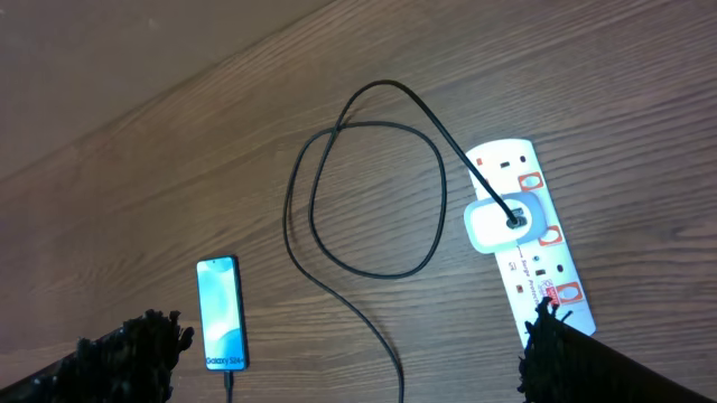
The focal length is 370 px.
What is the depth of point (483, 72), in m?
0.405
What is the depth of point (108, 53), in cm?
50.5
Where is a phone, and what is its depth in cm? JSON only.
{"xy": [217, 270], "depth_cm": 52.9}
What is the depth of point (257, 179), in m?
0.523
